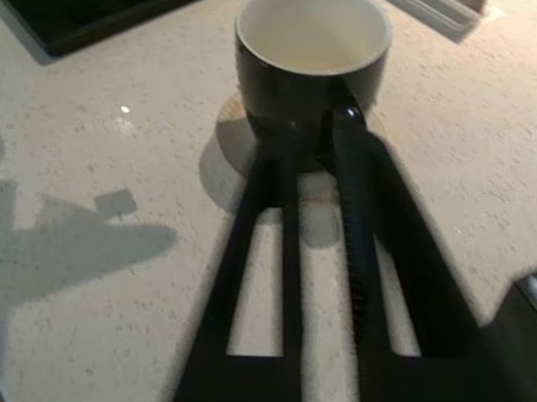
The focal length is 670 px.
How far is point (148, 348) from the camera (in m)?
0.354
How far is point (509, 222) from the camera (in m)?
0.413
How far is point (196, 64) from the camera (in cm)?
51.3
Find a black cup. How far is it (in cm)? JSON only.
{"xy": [311, 28], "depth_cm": 41.8}
